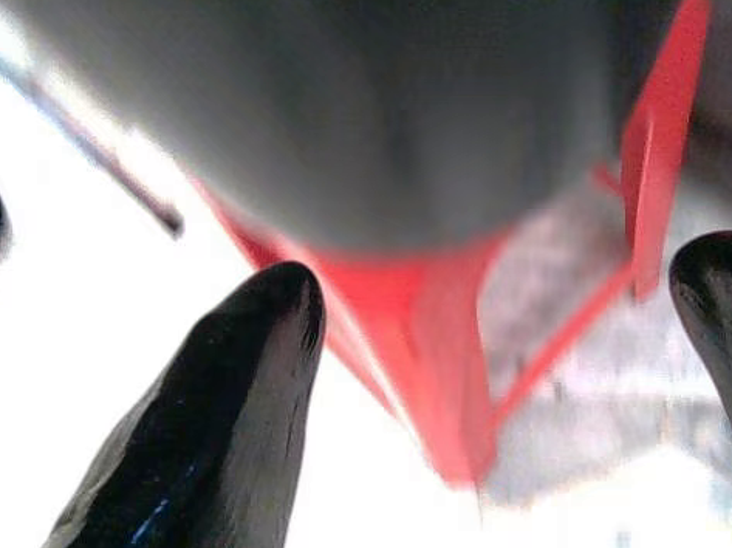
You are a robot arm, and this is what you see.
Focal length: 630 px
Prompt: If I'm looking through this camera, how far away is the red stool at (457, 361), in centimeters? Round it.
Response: 39 centimeters.

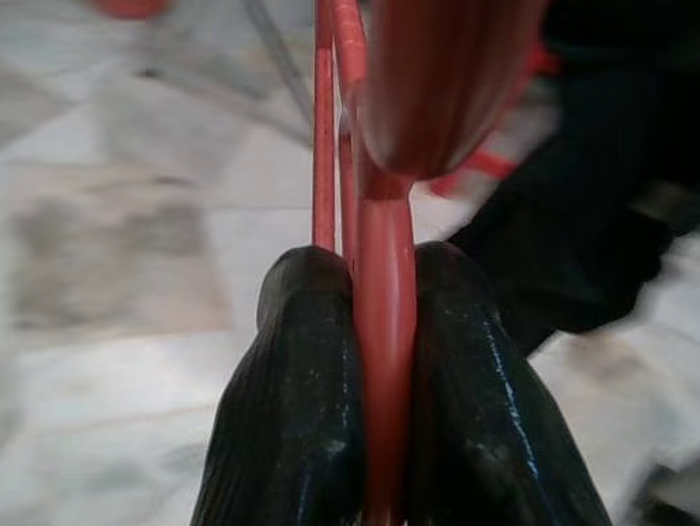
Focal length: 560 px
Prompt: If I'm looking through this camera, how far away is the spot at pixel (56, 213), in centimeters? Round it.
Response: 92 centimeters.

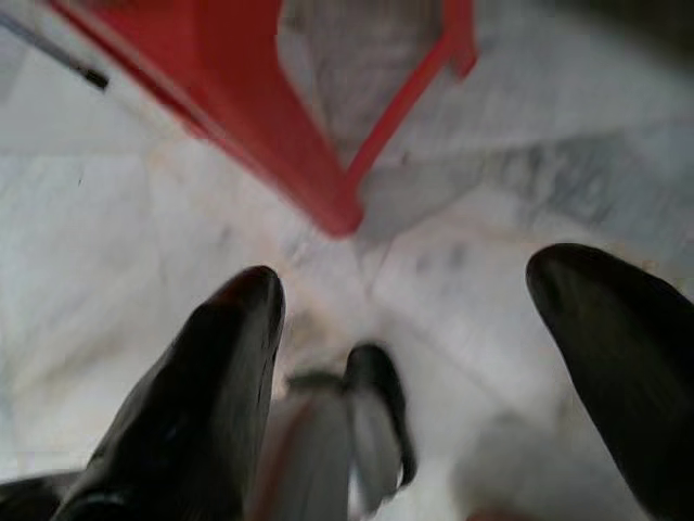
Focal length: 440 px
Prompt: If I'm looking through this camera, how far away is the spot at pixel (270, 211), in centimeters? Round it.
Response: 68 centimeters.

